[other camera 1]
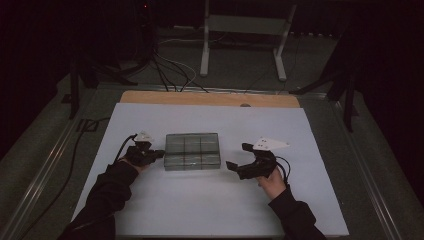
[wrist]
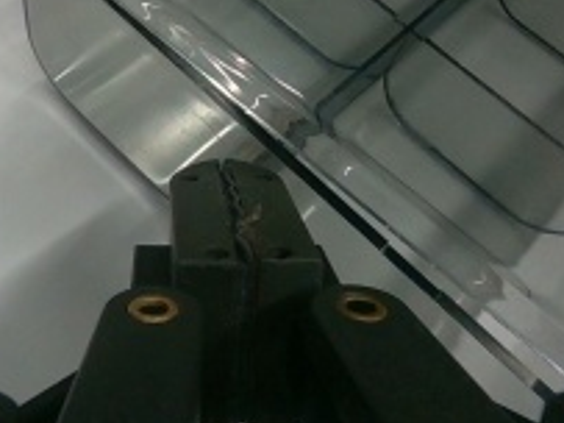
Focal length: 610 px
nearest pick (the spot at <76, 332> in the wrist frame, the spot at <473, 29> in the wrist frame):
The spot at <76, 332> in the wrist frame.
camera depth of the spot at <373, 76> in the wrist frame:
170 millimeters.
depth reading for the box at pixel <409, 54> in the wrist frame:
177 millimeters.
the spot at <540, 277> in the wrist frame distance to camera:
149 millimeters.
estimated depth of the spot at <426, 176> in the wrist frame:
160 millimeters.
